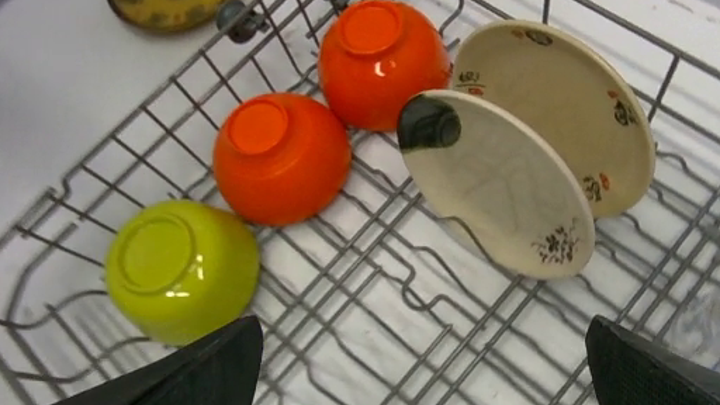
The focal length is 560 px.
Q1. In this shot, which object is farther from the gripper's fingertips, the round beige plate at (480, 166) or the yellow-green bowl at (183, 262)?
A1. the yellow-green bowl

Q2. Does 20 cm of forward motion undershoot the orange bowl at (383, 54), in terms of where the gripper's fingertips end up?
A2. yes

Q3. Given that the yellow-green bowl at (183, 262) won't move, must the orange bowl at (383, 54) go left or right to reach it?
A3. left

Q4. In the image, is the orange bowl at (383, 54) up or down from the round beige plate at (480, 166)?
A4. up

